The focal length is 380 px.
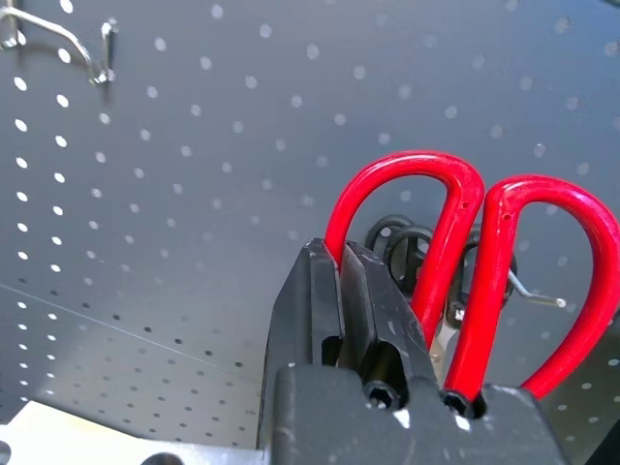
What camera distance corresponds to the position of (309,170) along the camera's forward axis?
0.20 meters

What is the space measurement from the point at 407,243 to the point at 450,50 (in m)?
0.09

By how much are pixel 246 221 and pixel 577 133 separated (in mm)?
167

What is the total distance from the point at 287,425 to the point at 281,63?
160mm

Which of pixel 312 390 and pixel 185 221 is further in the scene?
pixel 185 221

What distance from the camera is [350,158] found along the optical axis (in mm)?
190

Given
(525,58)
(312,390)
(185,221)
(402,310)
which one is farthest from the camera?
(185,221)

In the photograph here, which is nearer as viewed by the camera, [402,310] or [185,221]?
[402,310]

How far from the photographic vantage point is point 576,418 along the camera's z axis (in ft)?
0.83

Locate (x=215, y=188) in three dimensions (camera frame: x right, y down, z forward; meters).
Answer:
(-0.050, -0.026, 0.209)

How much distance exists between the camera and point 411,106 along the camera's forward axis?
0.17m

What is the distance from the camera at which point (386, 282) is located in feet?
0.30

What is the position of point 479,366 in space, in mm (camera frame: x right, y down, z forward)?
(42, 32, 92)

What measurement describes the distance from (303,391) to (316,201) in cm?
15.4

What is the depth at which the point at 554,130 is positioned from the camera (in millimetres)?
170

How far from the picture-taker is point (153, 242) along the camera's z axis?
0.23 meters

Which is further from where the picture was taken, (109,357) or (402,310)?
(109,357)

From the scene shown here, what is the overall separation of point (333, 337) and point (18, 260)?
27.2cm

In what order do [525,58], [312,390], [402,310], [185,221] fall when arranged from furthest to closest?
[185,221]
[525,58]
[402,310]
[312,390]

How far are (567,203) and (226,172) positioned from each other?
6.12 inches

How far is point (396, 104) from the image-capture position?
17.4 centimetres

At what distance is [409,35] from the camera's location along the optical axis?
6.31 inches

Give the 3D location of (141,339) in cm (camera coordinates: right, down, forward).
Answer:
(-11.9, 7.5, 27.8)
